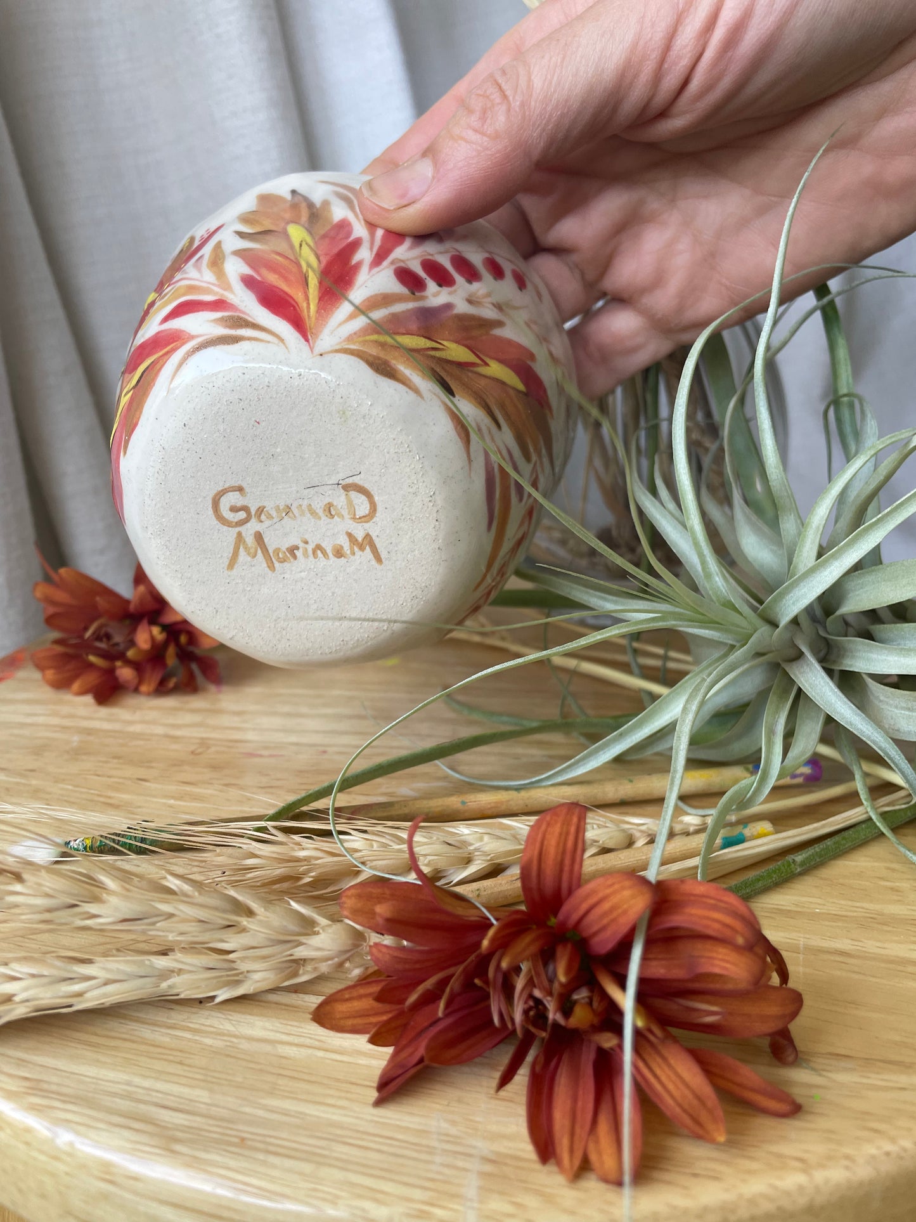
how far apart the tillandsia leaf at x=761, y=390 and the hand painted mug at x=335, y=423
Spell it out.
three inches
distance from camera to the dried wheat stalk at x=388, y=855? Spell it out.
eleven inches
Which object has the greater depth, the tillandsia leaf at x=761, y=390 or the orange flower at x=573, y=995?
the tillandsia leaf
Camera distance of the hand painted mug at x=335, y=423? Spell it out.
eleven inches
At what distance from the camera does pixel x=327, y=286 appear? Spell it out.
eleven inches
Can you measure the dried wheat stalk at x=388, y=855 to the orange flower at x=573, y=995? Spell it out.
two inches
